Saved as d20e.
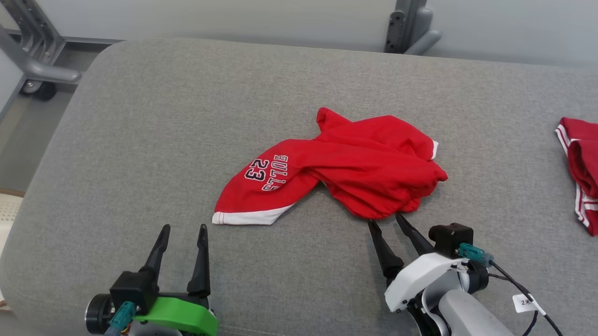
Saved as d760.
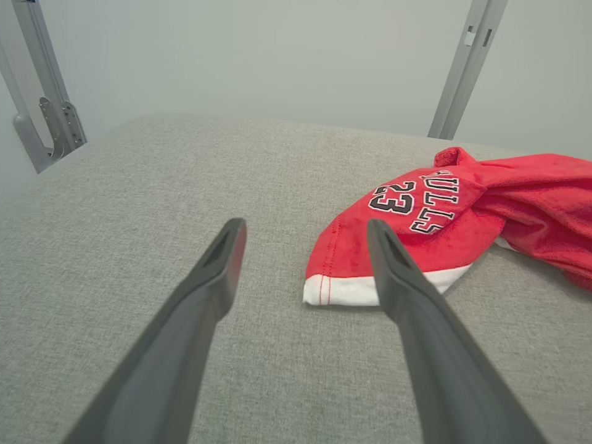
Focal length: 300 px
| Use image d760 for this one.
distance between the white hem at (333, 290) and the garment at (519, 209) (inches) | 6.0 |
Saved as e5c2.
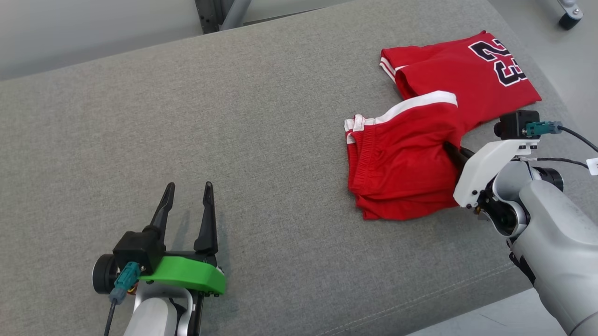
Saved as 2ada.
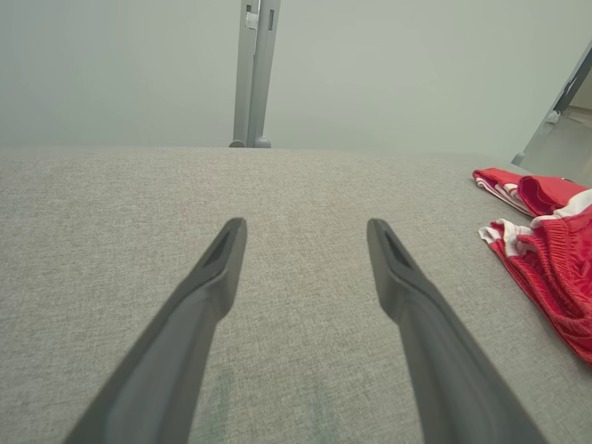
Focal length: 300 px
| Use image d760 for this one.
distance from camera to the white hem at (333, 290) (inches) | 7.4 |
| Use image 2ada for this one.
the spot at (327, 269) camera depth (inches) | 8.2 |
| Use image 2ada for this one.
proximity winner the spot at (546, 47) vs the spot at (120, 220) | spot at (120, 220) |
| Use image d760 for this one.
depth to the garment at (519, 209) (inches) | 8.6 |
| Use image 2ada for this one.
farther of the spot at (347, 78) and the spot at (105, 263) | spot at (347, 78) |
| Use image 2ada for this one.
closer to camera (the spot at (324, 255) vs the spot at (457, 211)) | spot at (324, 255) |
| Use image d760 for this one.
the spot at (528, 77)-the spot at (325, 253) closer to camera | spot at (325, 253) |
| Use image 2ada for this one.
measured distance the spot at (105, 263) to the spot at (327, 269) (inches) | 5.4 |
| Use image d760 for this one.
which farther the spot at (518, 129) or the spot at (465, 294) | spot at (518, 129) |
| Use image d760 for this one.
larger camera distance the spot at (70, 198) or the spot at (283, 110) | spot at (283, 110) |
